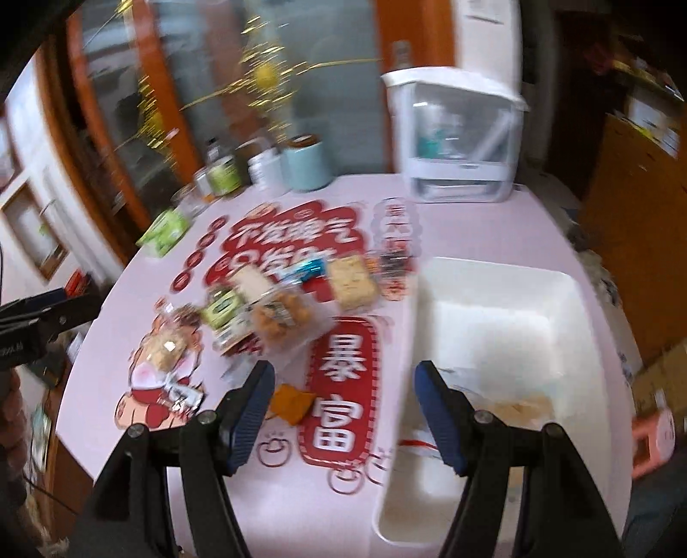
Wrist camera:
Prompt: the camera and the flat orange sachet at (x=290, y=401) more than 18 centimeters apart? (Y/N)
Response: Y.

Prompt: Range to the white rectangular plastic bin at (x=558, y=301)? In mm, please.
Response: 289 millimeters.

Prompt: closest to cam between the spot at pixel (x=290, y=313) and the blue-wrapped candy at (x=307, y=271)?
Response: The spot at pixel (x=290, y=313).

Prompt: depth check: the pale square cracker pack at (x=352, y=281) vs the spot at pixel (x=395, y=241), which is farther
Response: The spot at pixel (x=395, y=241).

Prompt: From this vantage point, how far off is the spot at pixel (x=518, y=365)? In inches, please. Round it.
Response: 11 inches.

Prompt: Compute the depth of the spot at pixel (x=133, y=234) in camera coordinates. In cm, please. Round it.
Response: 109 centimeters.

